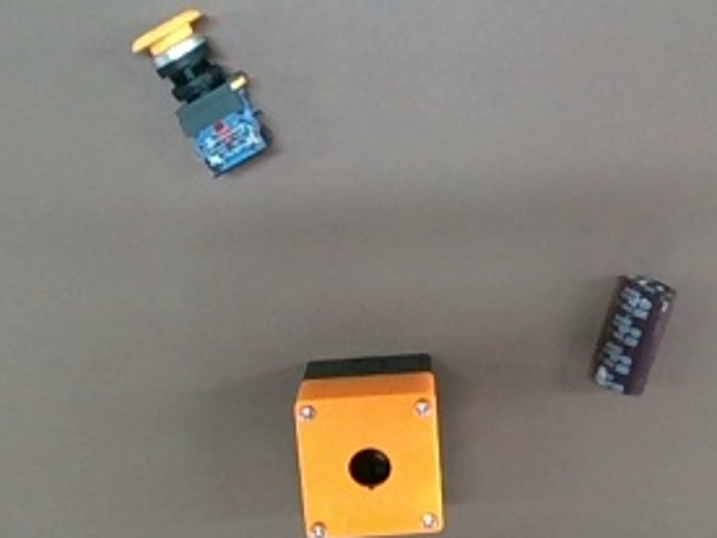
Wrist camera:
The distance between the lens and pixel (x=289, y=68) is 53 cm.
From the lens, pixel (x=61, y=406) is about 59 cm away.
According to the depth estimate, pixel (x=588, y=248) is 55 cm from the camera.
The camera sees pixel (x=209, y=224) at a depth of 56 cm.
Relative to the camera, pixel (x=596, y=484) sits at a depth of 59 cm.
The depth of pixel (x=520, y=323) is 56 cm.
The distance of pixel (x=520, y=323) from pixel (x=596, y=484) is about 11 cm.
